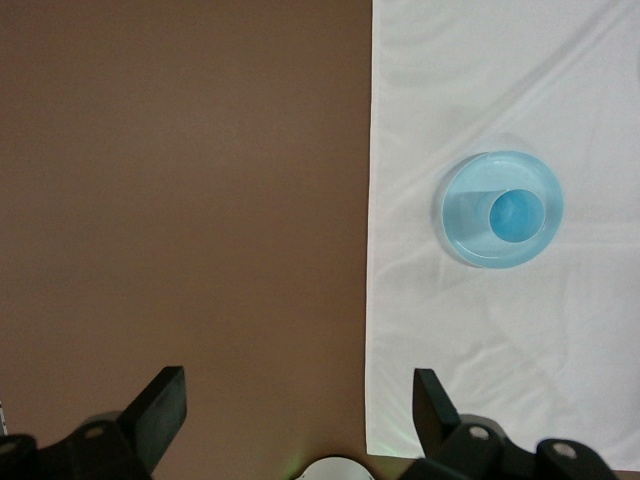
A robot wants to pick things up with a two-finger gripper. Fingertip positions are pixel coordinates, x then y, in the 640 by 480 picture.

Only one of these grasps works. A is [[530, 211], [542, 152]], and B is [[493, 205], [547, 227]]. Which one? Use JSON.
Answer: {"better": "B", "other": "finger_hits_object"}

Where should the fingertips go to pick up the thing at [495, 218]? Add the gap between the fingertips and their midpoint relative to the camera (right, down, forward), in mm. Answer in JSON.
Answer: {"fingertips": [[513, 243], [528, 186]], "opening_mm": 86, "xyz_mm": [290, -42, 565]}

